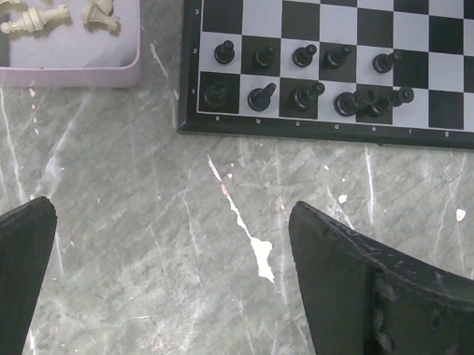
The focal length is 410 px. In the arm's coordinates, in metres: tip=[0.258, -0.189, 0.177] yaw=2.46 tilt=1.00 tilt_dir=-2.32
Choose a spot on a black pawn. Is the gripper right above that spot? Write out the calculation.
Black pawn: at (224, 50)
Going straight down, the gripper lands at: (156, 203)
Gap right in the picture ≈ 0.047 m
Gap up in the picture ≈ 0.112 m
Picture right, in the arm's axes = (cos(yaw), sin(yaw)) = (cos(2.46), sin(2.46)) = (-0.777, 0.630)
Picture up, in the arm's axes = (-sin(yaw), cos(yaw)) = (-0.630, -0.777)
Move = gap right · picture right + gap up · picture up = 0.047 · (-0.777, 0.630) + 0.112 · (-0.630, -0.777) = (-0.107, -0.057) m
New position = tip + move = (0.258, -0.189) + (-0.107, -0.057) = (0.151, -0.246) m
Length of the move = √((-0.107)² + (-0.057)²) = 0.121 m
Lined up (within 0.02 m)? 0.121 ≥ 0.02, so no
